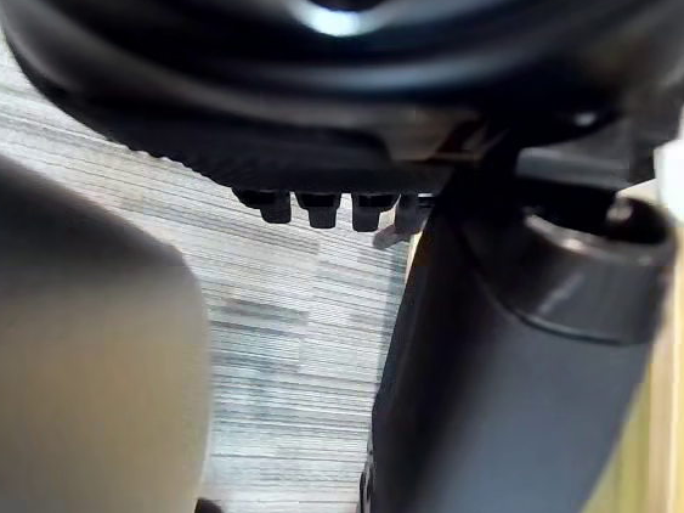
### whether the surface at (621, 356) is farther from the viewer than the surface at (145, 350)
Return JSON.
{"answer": false}

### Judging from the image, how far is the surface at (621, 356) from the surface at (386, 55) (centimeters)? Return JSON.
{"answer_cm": 4.2}

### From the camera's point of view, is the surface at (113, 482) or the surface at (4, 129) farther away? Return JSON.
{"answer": "surface at (4, 129)"}

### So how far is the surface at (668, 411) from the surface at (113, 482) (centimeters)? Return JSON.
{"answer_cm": 28.9}

